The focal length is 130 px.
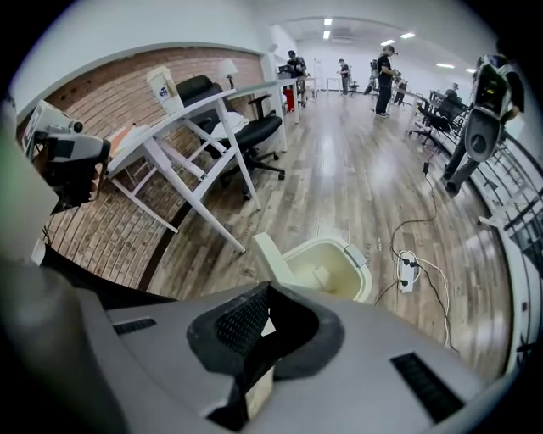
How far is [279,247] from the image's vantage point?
78.3 centimetres

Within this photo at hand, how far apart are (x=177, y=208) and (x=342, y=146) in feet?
6.228

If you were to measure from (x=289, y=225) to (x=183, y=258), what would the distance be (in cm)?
84.4

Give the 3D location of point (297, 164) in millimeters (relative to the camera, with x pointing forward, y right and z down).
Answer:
(1210, 276, -560)

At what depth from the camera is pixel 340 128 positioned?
157.9 cm

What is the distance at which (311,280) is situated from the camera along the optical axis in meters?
0.589

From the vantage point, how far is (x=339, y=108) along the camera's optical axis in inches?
90.28

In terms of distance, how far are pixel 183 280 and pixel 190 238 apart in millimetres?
338

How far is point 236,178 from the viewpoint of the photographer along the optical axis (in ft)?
4.183

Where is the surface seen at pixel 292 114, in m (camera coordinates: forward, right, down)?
(2.269, 0.479, -2.245)

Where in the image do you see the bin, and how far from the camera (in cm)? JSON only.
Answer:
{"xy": [362, 277], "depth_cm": 27.2}

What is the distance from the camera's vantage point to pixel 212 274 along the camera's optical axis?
762mm

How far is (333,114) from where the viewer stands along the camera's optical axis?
2.030 meters

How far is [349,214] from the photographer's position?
2.623 feet

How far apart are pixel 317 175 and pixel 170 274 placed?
1.484 m

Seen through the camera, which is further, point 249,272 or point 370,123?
point 370,123

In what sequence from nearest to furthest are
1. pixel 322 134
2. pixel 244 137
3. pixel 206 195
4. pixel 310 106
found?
pixel 244 137 < pixel 206 195 < pixel 322 134 < pixel 310 106

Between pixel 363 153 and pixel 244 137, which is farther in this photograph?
pixel 363 153
